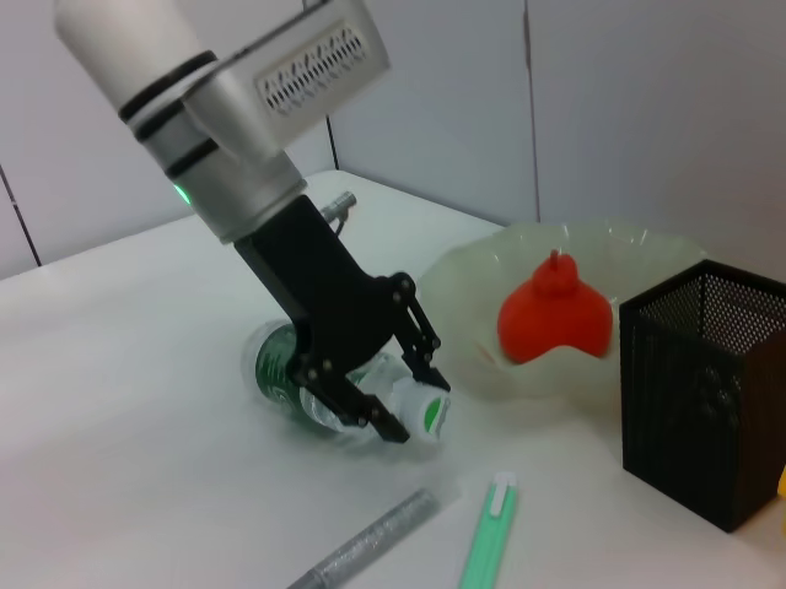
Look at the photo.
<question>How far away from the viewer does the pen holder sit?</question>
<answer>Roughly 421 mm.</answer>
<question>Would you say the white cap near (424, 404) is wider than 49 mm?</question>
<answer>no</answer>
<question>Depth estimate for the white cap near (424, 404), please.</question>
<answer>Somewhere near 436 mm.</answer>
